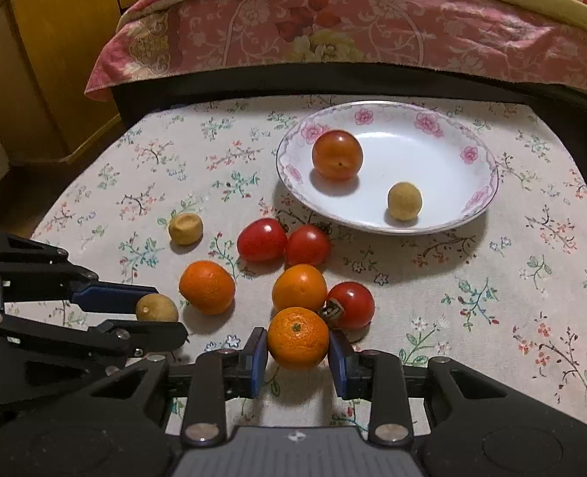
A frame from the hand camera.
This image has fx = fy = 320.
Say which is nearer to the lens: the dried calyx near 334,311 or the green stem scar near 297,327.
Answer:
the green stem scar
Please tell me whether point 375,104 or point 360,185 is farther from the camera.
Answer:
point 375,104
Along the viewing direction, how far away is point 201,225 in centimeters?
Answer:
24.9 centimetres
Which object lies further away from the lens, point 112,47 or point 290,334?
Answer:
point 112,47
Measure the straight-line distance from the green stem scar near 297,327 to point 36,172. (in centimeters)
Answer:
111.1 centimetres
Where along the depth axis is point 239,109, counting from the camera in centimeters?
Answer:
39.8 centimetres
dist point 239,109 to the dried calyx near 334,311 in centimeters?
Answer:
32.2 centimetres
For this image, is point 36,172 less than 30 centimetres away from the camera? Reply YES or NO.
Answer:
NO
